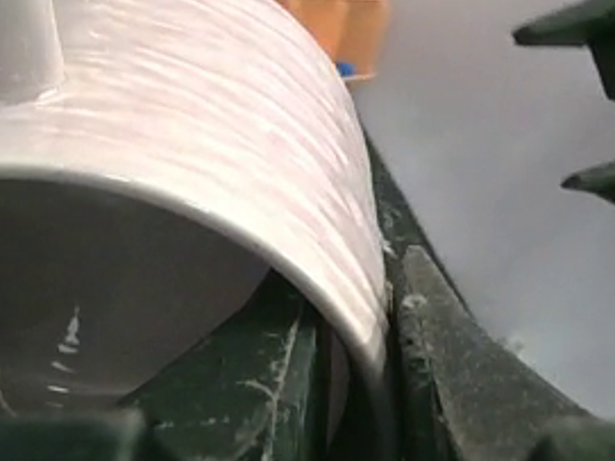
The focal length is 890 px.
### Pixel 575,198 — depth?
Pixel 575,198 is at a depth of 87.1 centimetres.

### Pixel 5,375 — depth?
Pixel 5,375 is at a depth of 17.1 centimetres.

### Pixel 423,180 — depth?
Pixel 423,180 is at a depth of 93.9 centimetres.

